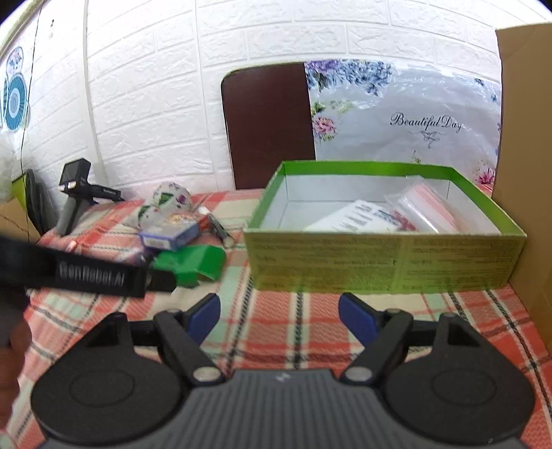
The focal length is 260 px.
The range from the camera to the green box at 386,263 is 200 mm.
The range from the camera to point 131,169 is 525 mm.
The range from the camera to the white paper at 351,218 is 273 mm.
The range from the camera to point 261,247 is 212 mm.
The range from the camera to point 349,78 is 387 mm.
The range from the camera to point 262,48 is 388 mm.
